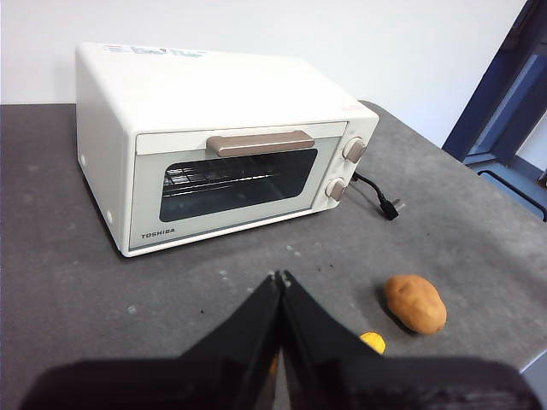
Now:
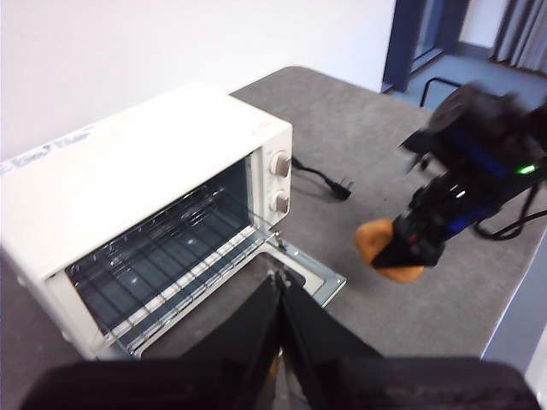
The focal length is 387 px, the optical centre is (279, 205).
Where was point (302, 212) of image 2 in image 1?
[346, 214]
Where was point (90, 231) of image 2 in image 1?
[186, 117]
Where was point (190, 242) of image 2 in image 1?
[239, 195]
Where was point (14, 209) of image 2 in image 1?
[124, 78]
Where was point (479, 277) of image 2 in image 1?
[504, 332]
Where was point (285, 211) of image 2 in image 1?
[337, 200]
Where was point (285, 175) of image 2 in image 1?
[354, 161]
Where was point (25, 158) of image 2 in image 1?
[142, 49]
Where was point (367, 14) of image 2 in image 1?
[448, 87]
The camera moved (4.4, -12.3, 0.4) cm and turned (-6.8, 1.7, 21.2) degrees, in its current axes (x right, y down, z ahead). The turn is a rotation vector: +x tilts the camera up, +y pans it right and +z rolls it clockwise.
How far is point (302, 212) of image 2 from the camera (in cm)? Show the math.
In image 1: (346, 214)
Lens distortion: small
Corrected for the turn = (346, 214) rotated by (6.8, -1.7, -21.2) degrees = (325, 146)
Parallax in y = 146 - 212 = -66 px
Pixels from centre = 146 - 205 = -59 px
Depth = (focal length * move down - pixels from centre * move ahead) / parallax = (387 * (-12.3) - (-59) * 0.4) / (-66) = (-4760.1 - (-23.6)) / (-66) = -4736.5 / (-66) = 71.8 cm
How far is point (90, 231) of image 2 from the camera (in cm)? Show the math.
In image 1: (186, 117)
Lens distortion: small
Corrected for the turn = (186, 117) rotated by (6.8, -1.7, -21.2) degrees = (136, 111)
Parallax in y = 111 - 231 = -120 px
Pixels from centre = 111 - 205 = -94 px
Depth = (focal length * move down - pixels from centre * move ahead) / parallax = (387 * (-12.3) - (-94) * 0.4) / (-120) = (-4760.1 - (-37.6)) / (-120) = -4722.5 / (-120) = 39.4 cm
